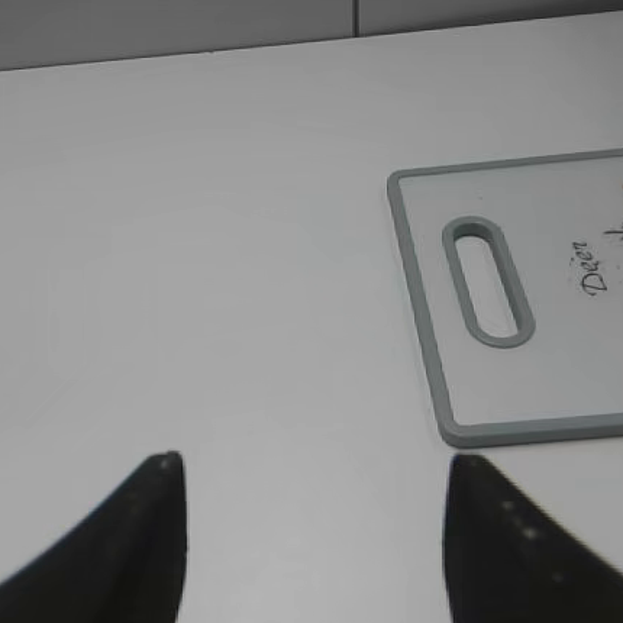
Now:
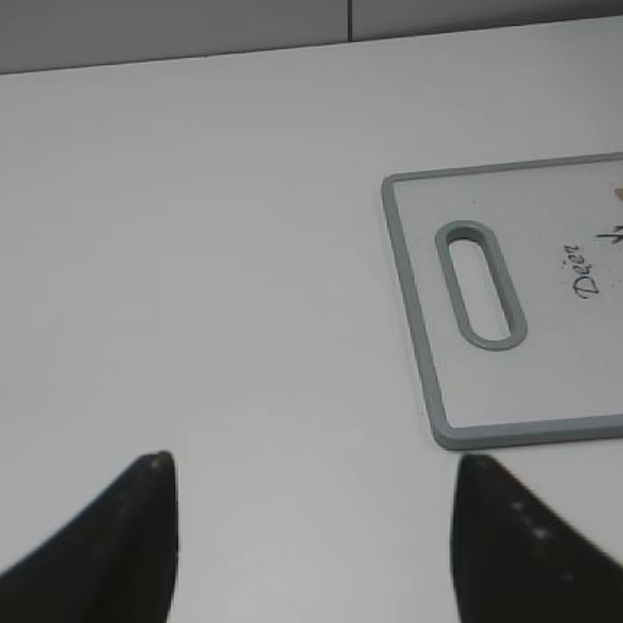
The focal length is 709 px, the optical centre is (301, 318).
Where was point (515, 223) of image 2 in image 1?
[522, 220]
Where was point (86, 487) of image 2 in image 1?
[91, 485]
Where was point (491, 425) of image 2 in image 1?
[499, 423]
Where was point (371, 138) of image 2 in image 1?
[377, 134]
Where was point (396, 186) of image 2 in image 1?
[402, 182]
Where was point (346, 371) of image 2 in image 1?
[352, 369]
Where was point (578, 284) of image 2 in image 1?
[586, 281]
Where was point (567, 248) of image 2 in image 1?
[575, 245]
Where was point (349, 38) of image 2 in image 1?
[355, 33]
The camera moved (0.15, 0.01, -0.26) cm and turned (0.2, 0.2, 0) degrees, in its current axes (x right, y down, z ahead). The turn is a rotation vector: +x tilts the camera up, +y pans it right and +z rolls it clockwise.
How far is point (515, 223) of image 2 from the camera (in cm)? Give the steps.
In image 1: (522, 220)
Lens distortion: small
Corrected for the turn = (522, 220) rotated by (-0.2, -0.2, 0) degrees = (519, 223)
Parallax in x = 519 - 515 = 4 px, too small to triangulate
Estimated depth ≈ 48.0 cm
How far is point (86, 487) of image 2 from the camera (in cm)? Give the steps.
In image 1: (91, 485)
Lens distortion: small
Corrected for the turn = (91, 485) rotated by (-0.2, -0.2, 0) degrees = (88, 488)
Parallax in x = 88 - 86 = 2 px, too small to triangulate
Estimated depth ≈ 38.0 cm
